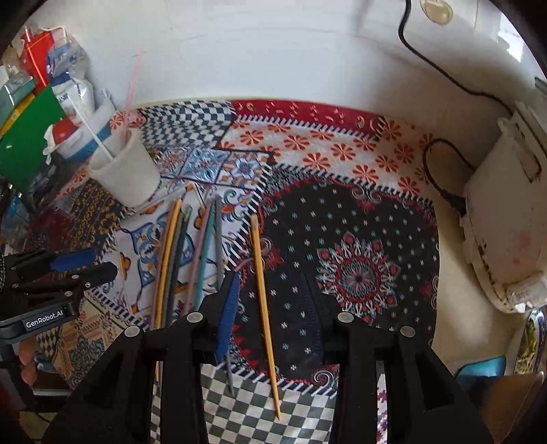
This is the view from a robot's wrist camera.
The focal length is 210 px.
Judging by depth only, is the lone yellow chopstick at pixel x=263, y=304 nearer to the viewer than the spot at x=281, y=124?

yes

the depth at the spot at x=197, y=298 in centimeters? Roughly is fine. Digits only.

21

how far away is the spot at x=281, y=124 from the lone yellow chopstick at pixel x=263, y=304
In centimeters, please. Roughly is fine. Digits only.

29

